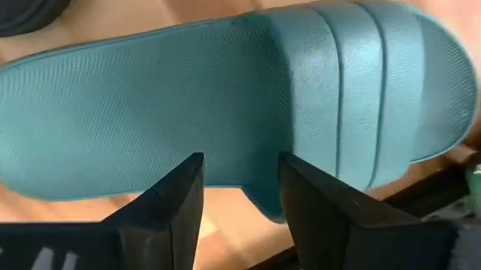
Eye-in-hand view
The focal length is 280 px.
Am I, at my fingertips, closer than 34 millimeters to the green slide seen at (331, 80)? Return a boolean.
False
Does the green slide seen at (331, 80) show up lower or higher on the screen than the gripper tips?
Higher
